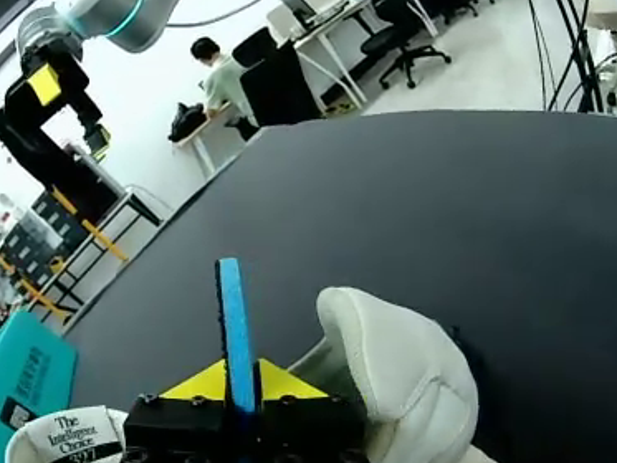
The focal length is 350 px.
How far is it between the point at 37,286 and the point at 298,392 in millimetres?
2964

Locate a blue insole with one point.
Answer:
(230, 311)

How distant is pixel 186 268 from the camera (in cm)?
54.0

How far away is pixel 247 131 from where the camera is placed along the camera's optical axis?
2402 mm

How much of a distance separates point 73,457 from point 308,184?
1.442ft

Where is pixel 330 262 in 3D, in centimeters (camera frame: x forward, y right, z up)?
(33.9, 2.1, -3.0)

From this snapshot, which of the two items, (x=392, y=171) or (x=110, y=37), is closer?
(x=392, y=171)

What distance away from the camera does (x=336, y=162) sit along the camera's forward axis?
0.491m

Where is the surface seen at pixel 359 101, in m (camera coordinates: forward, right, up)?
(3.004, 0.496, 1.163)

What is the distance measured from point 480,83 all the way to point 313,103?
3.832 feet

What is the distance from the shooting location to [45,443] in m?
0.092

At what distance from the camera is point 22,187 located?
89.87 inches

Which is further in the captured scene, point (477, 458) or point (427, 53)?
point (427, 53)

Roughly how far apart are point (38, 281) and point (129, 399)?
8.655 ft

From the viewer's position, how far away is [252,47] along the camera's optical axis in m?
1.773

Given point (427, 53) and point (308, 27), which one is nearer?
point (427, 53)

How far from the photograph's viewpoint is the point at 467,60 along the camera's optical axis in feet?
7.624

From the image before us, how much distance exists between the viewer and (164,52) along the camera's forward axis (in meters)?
2.584
